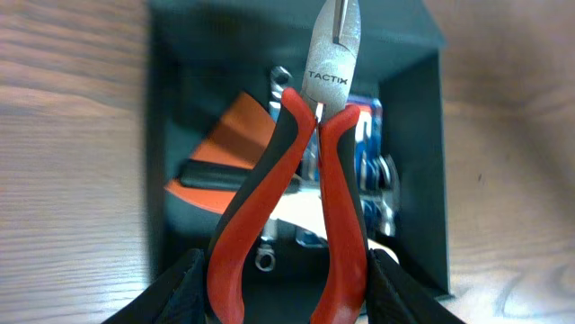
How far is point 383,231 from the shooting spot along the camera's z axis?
250 millimetres

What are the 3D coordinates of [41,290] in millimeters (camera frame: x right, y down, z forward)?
(-168, 86, 195)

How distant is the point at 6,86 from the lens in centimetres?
19.4

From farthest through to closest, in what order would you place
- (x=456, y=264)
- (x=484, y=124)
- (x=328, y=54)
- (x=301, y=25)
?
(x=484, y=124) > (x=456, y=264) > (x=301, y=25) > (x=328, y=54)

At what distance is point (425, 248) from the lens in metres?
0.223

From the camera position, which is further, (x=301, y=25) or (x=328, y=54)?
(x=301, y=25)

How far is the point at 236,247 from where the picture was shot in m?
0.082

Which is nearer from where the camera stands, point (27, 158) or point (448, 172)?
point (27, 158)

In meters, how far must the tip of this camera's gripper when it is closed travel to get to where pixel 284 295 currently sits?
0.141

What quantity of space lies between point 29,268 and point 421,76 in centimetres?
31.1

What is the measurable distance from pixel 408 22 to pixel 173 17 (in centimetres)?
16.0

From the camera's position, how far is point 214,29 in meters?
0.187

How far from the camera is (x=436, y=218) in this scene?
21.4 centimetres

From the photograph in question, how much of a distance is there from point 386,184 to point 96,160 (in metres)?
0.230

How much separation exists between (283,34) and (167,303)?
174 millimetres

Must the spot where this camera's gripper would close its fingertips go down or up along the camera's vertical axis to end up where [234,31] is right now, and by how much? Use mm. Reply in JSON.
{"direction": "up", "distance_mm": 120}

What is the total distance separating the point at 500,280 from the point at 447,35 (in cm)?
28.0

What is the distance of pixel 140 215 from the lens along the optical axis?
0.711ft

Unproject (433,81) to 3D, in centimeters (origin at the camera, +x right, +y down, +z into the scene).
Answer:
(10.6, -6.0, 21.5)

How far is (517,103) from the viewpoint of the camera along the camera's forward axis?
34.8cm

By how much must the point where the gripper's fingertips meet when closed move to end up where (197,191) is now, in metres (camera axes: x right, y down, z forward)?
(-0.067, -0.013, 0.119)

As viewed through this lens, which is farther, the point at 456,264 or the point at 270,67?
the point at 456,264

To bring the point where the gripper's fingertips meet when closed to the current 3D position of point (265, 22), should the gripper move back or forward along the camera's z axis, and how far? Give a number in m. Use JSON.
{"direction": "forward", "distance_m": 0.085}

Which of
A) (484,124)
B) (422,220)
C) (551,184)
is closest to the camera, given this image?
(422,220)

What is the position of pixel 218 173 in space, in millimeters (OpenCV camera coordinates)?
(-52, 8, 215)

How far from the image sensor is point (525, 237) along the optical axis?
1.118 feet

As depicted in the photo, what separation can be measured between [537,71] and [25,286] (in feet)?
1.809
